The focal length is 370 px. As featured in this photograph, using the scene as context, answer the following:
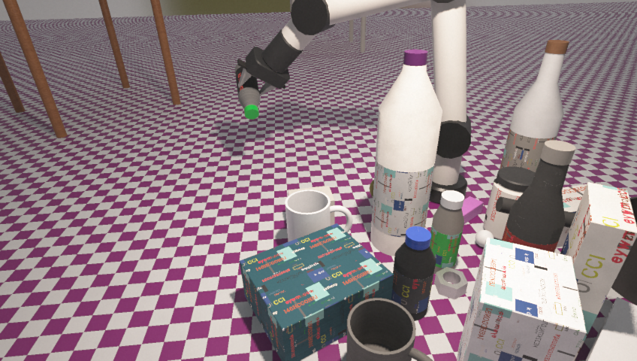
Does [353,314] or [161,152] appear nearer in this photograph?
[353,314]

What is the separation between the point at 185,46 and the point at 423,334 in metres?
2.465

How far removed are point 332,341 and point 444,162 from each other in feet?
1.333

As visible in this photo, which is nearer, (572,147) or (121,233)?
(572,147)

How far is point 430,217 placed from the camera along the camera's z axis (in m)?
0.691

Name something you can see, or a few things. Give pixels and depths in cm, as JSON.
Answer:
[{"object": "box", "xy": [312, 289], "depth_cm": 44.9}, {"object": "bottle", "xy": [447, 229], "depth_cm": 51.9}, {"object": "nut", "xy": [451, 277], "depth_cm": 54.3}]

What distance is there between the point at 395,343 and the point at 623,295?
34.4 cm

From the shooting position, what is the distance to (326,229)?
1.818ft

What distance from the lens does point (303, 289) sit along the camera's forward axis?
44.8cm

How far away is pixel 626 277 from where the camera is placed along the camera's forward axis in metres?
0.507

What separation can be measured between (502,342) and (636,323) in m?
0.222

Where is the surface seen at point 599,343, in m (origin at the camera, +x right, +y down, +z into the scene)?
(0.294, 0.170, 0.387)

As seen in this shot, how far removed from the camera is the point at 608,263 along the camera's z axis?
36.6 centimetres

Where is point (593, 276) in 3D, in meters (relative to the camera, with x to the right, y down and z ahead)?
(0.282, 0.098, 0.379)

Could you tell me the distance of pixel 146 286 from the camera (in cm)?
55.1

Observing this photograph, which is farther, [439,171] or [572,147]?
[439,171]

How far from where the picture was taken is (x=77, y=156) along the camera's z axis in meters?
0.962

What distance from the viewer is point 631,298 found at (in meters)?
0.506
